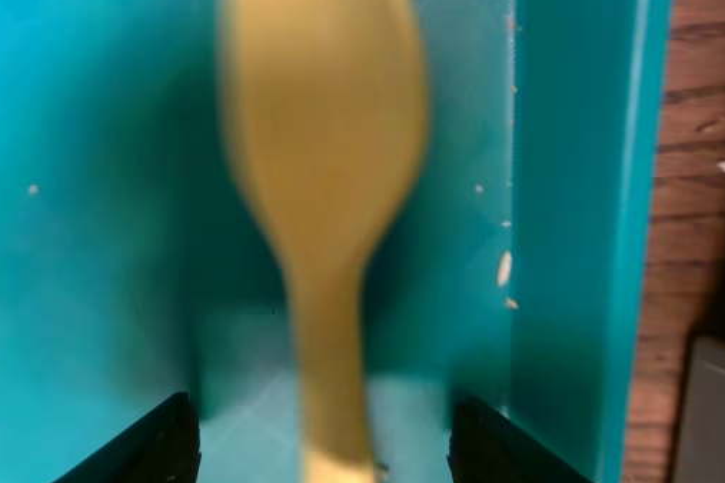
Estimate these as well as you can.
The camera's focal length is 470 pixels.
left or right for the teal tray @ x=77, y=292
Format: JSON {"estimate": "left"}
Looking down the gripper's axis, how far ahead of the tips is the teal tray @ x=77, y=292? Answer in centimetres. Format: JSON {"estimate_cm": 1.1}
